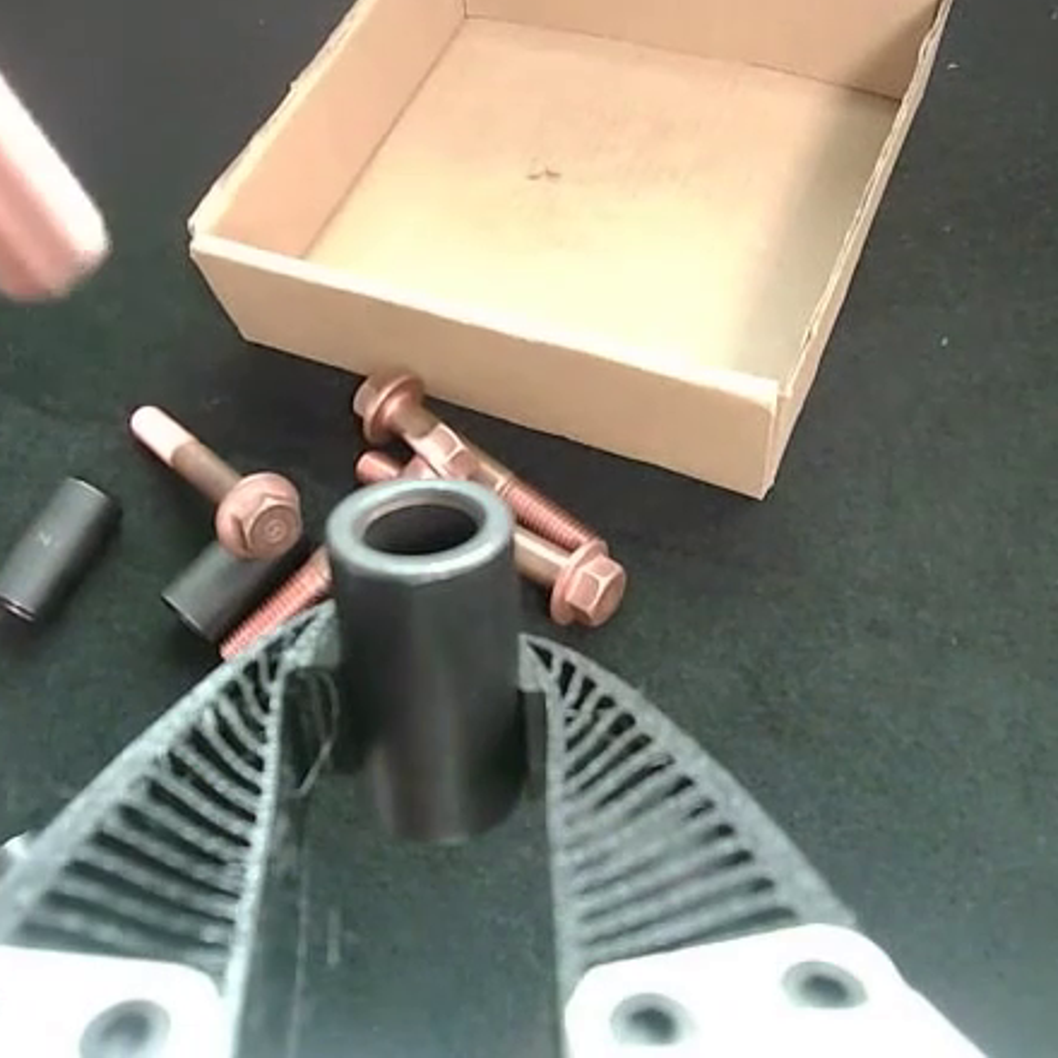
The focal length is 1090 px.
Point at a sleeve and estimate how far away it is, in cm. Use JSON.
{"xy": [429, 734], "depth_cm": 11.8}
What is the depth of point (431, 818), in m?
0.123
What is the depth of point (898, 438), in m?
0.274
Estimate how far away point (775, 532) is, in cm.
26.6
